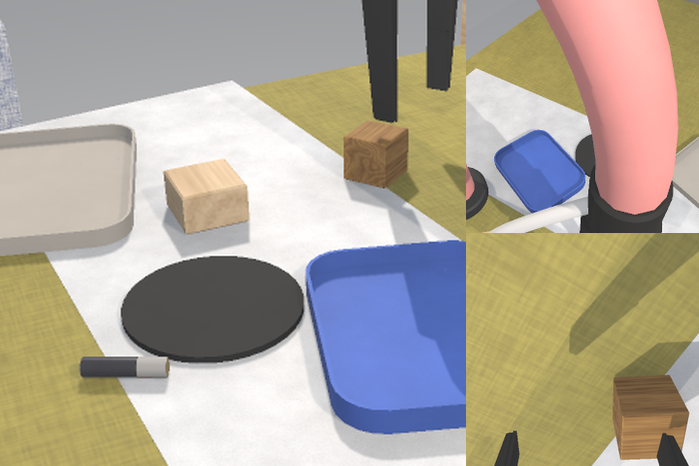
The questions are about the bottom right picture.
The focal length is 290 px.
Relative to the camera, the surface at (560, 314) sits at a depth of 15 centimeters.
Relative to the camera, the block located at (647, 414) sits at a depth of 15 centimeters.
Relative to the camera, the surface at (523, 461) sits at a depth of 21 centimeters.
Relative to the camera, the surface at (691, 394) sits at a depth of 18 centimeters.
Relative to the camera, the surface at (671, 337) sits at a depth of 16 centimeters.
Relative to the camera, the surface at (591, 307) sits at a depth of 15 centimeters.
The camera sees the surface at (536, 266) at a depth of 14 centimeters.
